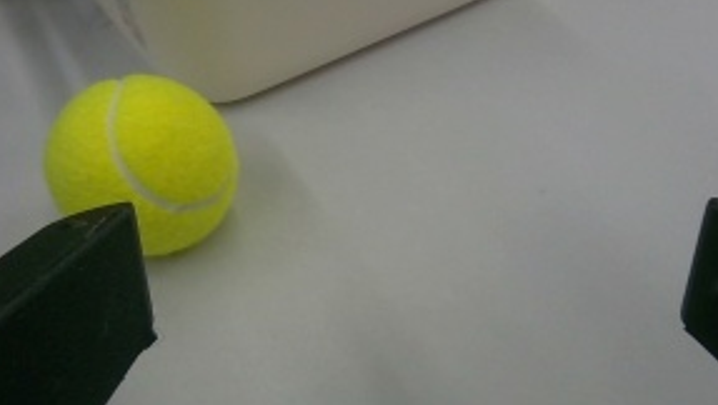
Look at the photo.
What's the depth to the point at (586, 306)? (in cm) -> roughly 19.9 centimetres
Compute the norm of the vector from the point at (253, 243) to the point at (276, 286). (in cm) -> roughly 2.4 centimetres
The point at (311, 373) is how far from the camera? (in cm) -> roughly 18.6 centimetres
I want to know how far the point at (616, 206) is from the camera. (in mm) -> roughly 231 millimetres
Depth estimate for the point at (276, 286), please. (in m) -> roughly 0.211 metres
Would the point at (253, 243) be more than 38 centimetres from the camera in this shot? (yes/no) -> no
